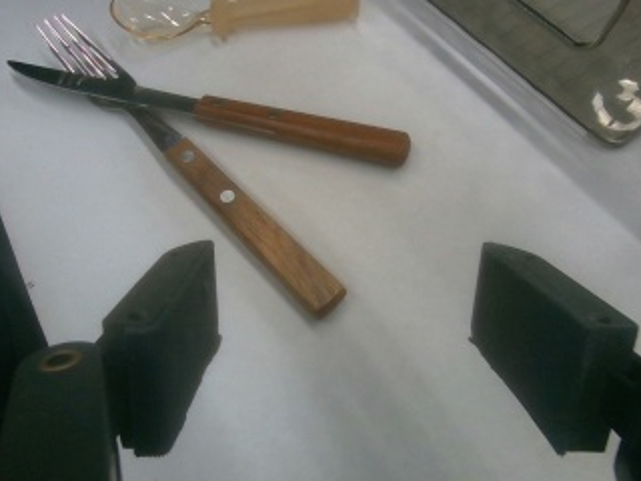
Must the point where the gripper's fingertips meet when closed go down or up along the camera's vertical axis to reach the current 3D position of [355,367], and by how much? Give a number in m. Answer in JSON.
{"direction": "down", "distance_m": 0.040}

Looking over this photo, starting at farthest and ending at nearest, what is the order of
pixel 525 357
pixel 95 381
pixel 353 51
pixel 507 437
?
pixel 353 51
pixel 507 437
pixel 525 357
pixel 95 381

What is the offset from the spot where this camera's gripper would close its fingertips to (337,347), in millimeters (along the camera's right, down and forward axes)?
(1, 33, 49)

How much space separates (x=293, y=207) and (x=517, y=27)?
133 millimetres

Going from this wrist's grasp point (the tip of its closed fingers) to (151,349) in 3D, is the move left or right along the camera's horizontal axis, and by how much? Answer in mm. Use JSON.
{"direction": "left", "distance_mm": 31}

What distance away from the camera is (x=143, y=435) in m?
0.068

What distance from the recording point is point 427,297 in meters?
0.170

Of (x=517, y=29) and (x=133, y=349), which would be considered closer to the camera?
(x=133, y=349)

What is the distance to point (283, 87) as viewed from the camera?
0.708ft

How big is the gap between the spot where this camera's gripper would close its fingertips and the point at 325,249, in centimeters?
6.6

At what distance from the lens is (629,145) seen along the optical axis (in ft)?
0.656

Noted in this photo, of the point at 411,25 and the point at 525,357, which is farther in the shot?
the point at 411,25

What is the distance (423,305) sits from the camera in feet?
0.553

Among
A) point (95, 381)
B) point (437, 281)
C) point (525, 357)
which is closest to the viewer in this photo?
point (95, 381)

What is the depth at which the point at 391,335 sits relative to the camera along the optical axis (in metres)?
0.163

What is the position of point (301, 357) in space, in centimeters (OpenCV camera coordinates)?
(-0.7, 4.3, 16.0)

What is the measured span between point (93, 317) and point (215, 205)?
0.064m

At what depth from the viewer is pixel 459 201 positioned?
188 millimetres

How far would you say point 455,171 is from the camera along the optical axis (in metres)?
0.195

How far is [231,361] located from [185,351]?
0.085 meters

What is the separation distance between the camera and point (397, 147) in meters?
0.186

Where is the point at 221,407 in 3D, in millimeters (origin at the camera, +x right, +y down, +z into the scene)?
(-35, 59, 152)

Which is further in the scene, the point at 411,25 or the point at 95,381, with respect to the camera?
the point at 411,25

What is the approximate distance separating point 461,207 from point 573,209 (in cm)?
4.7

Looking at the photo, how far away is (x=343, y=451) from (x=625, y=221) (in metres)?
0.148

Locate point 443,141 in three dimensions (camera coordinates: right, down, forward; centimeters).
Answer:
(5.6, -4.6, 20.2)

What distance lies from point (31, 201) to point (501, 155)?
0.210 metres
